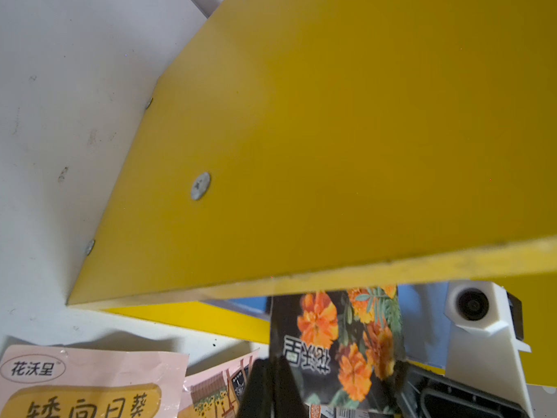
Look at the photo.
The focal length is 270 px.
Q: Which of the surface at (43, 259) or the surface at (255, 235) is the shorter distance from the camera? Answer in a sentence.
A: Out of the surface at (43, 259) and the surface at (255, 235), closest to the camera is the surface at (255, 235).
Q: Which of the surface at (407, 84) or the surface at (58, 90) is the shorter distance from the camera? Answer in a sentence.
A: Out of the surface at (407, 84) and the surface at (58, 90), closest to the camera is the surface at (407, 84).
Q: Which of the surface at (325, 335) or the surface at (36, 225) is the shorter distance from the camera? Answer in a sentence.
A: Out of the surface at (325, 335) and the surface at (36, 225), closest to the camera is the surface at (325, 335).
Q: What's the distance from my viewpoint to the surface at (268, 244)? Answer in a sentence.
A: The range from the camera to the surface at (268, 244) is 64 mm.
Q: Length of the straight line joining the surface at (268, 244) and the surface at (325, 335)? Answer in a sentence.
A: The surface at (268, 244) and the surface at (325, 335) are 65 mm apart.
